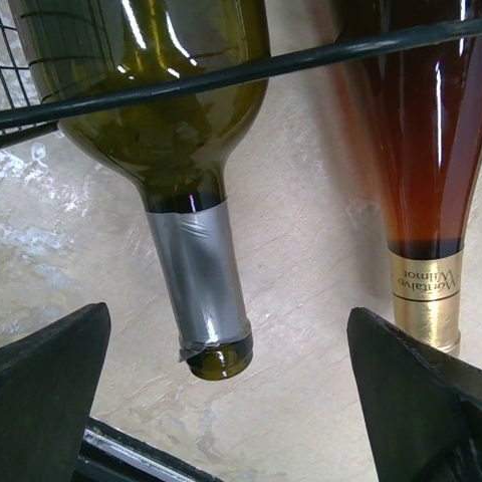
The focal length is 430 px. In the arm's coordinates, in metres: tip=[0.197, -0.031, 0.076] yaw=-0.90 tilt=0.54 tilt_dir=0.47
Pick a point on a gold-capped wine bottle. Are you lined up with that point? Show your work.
Gold-capped wine bottle: pixel (434, 82)
Going straight down, the gripper lands at: (226, 303)
Offset right in the image ≈ 0.067 m
Offset up in the image ≈ 0.077 m
Image right, in the arm's axes = (cos(yaw), sin(yaw)) = (cos(-0.90), sin(-0.90)) = (0.622, -0.783)
Image up, in the arm's axes = (-sin(yaw), cos(yaw)) = (0.783, 0.622)
Move = offset right × image right + offset up × image up = 0.067 × (0.622, -0.783) + 0.077 × (0.783, 0.622) = (0.102, -0.005) m
Goal = tip + move = (0.197, -0.031) + (0.102, -0.005) = (0.299, -0.036) m
Distance to move = √(0.102² + (-0.005)²) = 0.102 m
Lined up (within 0.02 m)? 0.102 ≥ 0.02, so no
